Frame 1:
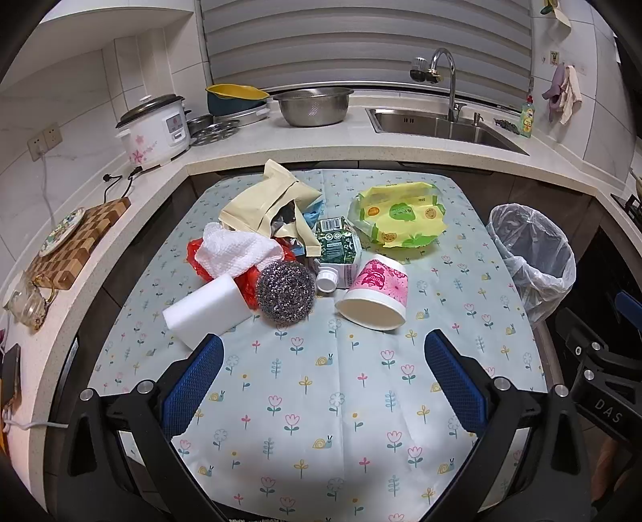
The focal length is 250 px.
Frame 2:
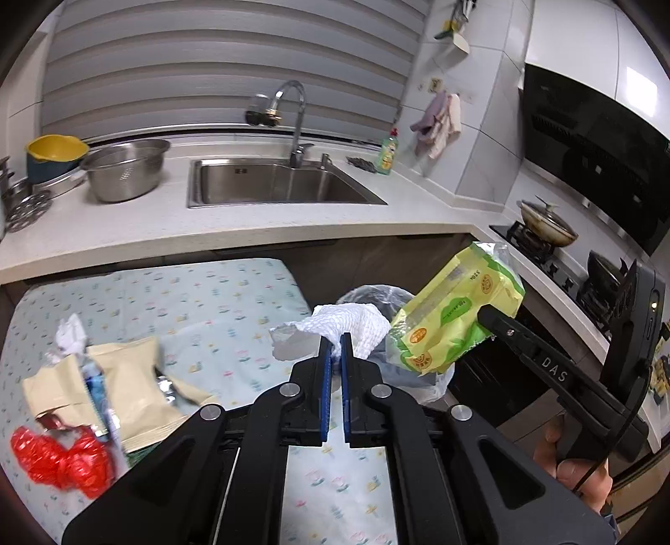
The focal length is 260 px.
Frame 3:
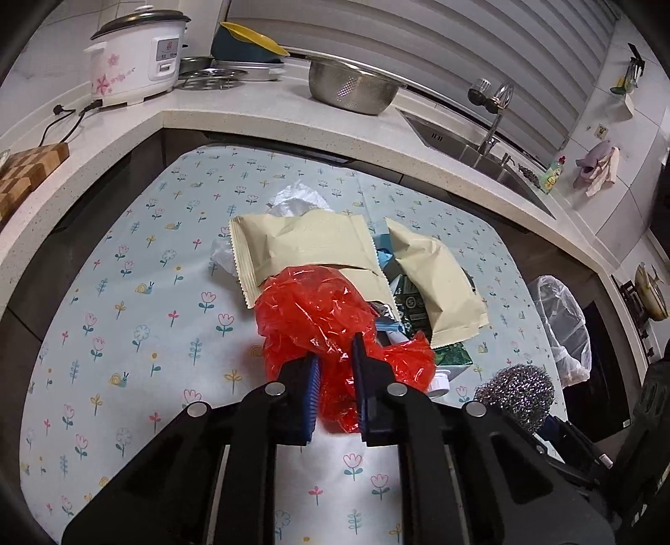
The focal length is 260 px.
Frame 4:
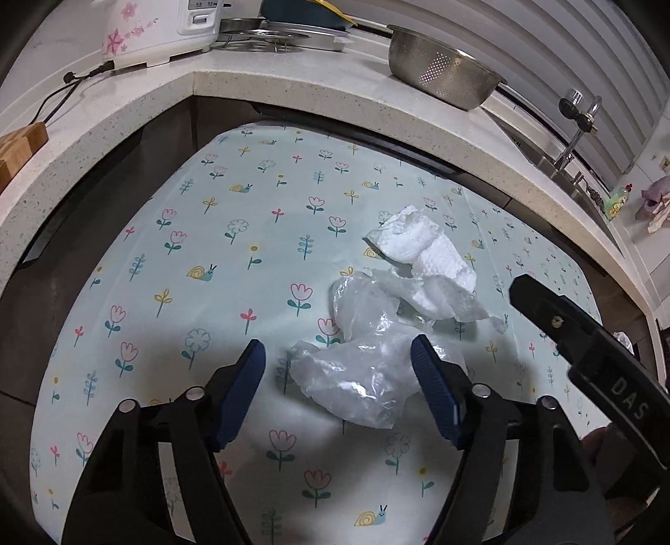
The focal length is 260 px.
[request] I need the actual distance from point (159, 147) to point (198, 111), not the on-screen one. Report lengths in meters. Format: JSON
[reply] {"result_m": 0.085}
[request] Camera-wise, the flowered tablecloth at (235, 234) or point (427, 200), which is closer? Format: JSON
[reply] {"result": "flowered tablecloth at (235, 234)"}
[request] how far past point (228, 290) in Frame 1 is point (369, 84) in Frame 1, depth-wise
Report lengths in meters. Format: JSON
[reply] {"result_m": 0.630}
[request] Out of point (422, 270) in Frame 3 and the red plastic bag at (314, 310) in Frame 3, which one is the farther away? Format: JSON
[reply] {"result": "point (422, 270) in Frame 3"}
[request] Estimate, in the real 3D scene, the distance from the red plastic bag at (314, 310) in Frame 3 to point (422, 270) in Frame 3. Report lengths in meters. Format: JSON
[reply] {"result_m": 0.146}
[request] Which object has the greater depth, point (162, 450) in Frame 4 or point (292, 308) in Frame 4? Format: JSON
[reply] {"result": "point (292, 308) in Frame 4"}
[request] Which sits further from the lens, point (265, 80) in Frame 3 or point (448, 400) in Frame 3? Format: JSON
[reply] {"result": "point (265, 80) in Frame 3"}
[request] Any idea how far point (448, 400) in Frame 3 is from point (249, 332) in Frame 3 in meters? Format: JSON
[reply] {"result_m": 0.201}
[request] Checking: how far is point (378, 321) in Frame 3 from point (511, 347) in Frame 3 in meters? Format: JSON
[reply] {"result_m": 0.225}
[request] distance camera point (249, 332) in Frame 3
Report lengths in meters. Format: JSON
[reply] {"result_m": 0.214}
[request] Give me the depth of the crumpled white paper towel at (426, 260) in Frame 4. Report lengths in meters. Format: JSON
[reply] {"result_m": 0.180}
